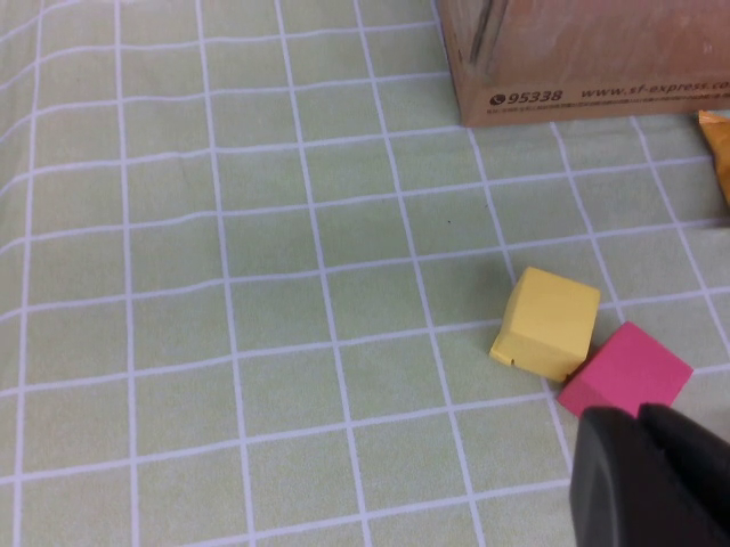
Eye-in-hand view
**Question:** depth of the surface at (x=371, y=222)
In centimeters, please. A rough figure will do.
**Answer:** 38 cm

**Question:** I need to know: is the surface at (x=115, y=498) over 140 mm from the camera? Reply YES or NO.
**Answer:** YES

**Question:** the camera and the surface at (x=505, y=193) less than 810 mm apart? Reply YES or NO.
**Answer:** YES

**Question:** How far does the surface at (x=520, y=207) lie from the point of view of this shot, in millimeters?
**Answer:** 390 mm

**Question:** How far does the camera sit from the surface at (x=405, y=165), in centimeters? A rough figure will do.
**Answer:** 40 cm

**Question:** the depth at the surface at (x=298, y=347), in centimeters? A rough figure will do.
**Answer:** 35 cm

